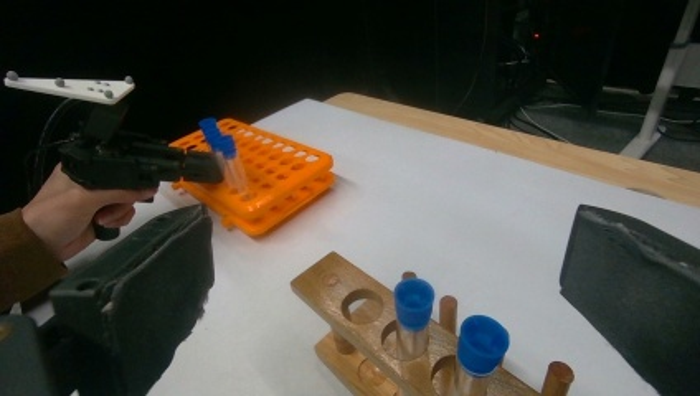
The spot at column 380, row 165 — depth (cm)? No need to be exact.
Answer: approx. 47 centimeters
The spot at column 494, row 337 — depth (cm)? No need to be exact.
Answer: approx. 13 centimeters
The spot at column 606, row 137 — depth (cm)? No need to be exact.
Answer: approx. 155 centimeters
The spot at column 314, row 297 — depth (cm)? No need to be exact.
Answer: approx. 20 centimeters
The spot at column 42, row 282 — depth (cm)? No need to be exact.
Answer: approx. 33 centimeters
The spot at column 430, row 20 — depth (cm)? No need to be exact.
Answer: approx. 145 centimeters
